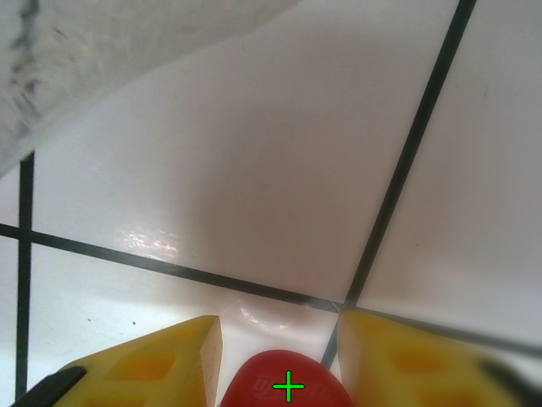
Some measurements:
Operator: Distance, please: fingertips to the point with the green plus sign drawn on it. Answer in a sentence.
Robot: The point with the green plus sign drawn on it is located 20 mm from the end effector's fingertips.
